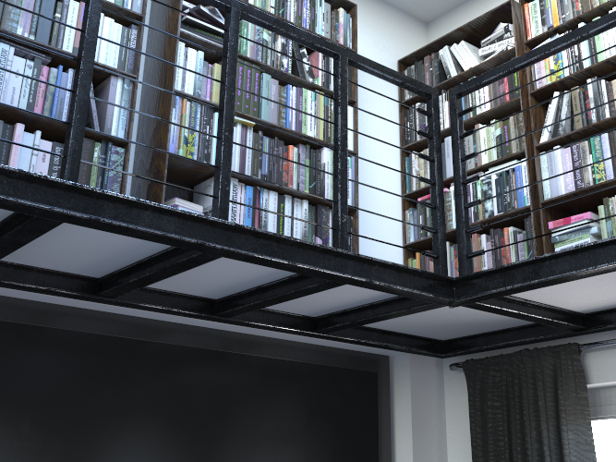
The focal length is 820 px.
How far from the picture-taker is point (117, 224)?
7.71ft

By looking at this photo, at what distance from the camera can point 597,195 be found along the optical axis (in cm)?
366

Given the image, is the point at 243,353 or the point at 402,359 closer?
the point at 243,353

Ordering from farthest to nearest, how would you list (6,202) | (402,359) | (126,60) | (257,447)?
(402,359)
(257,447)
(126,60)
(6,202)

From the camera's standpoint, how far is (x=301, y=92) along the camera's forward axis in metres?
3.86

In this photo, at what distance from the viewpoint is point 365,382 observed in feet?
13.9

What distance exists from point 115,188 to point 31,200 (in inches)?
35.4

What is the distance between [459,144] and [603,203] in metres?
0.88

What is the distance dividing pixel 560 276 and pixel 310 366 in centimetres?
156

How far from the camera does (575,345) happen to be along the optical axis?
12.2 ft

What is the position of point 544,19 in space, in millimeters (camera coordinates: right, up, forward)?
(1189, 1058, 4000)

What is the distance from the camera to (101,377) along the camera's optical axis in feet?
11.0

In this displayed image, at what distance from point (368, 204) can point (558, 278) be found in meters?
1.66

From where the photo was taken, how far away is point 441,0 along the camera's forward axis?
15.9 feet

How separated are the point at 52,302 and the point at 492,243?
2.04m

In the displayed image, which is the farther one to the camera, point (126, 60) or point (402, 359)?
point (402, 359)

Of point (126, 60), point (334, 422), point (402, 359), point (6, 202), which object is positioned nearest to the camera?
point (6, 202)

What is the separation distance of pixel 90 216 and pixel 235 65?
80 centimetres

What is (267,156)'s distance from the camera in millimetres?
3636

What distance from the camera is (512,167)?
3.97 m

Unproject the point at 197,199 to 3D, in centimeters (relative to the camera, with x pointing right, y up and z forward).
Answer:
(-48, 14, 354)

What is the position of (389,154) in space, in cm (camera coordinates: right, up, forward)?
(46, 43, 457)
